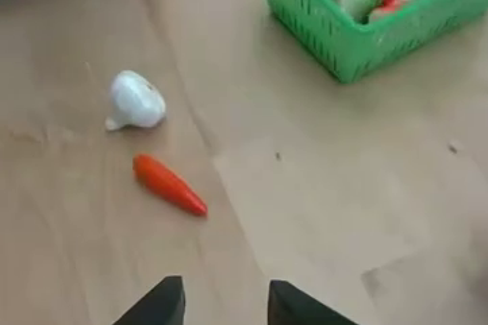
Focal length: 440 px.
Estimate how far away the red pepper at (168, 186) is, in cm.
26.4
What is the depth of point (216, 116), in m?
0.28
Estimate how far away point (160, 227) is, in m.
0.25
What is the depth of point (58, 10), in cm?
33.7
